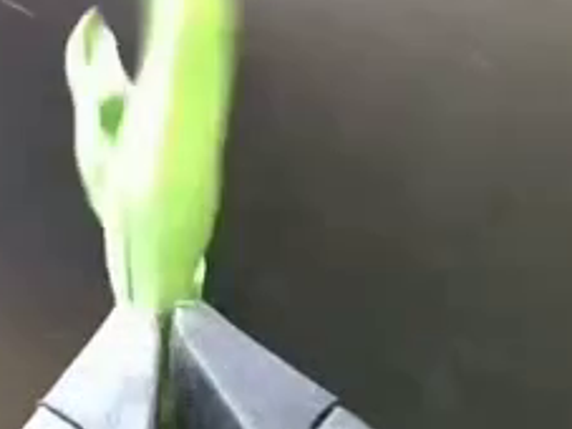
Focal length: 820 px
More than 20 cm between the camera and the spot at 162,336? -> No
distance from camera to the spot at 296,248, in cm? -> Approx. 15.4 cm
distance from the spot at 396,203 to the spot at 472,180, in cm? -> Approx. 1.4 cm
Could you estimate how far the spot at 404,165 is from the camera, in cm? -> Approx. 16.1 cm
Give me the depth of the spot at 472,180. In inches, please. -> Approx. 6.3 in
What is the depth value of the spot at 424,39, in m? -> Approx. 0.170 m
